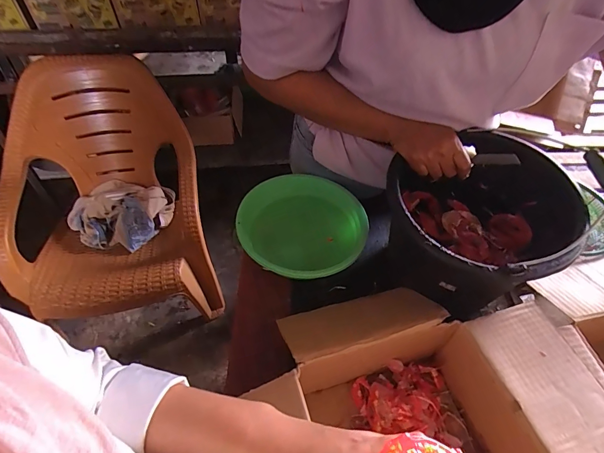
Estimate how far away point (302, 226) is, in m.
0.645
